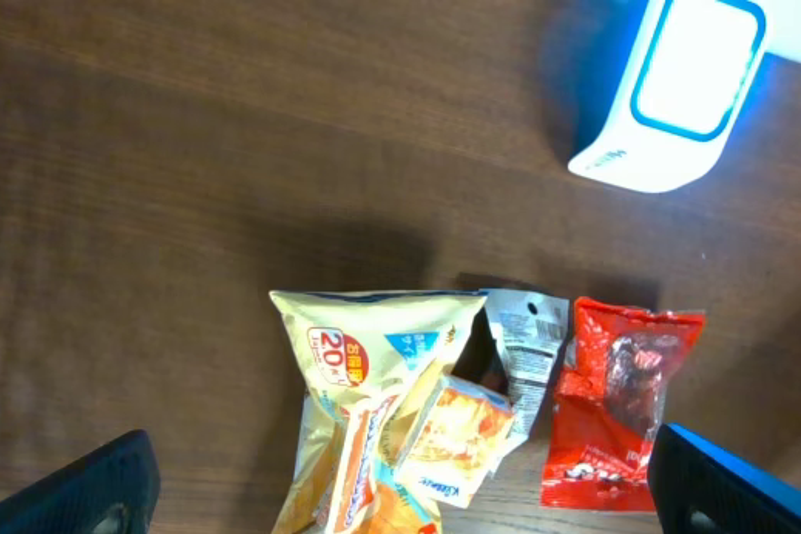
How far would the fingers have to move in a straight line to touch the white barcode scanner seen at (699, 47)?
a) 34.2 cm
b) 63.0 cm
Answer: a) 34.2 cm
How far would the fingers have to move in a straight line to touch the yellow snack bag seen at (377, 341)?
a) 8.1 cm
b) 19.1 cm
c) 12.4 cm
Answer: b) 19.1 cm
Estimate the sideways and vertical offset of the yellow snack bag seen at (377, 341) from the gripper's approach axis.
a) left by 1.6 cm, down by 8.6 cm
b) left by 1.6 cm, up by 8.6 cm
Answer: a) left by 1.6 cm, down by 8.6 cm
